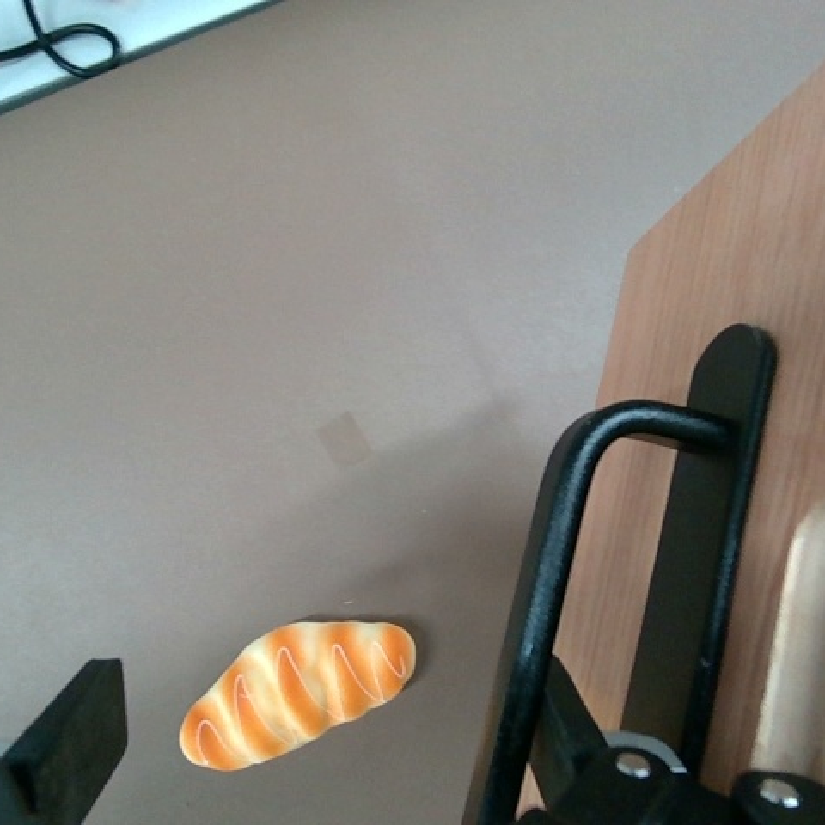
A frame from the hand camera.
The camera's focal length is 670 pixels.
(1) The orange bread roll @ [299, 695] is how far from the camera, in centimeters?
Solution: 34.5 cm
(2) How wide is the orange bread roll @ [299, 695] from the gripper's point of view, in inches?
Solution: 2.3 in
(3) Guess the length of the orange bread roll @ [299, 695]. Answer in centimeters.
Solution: 13.3 cm
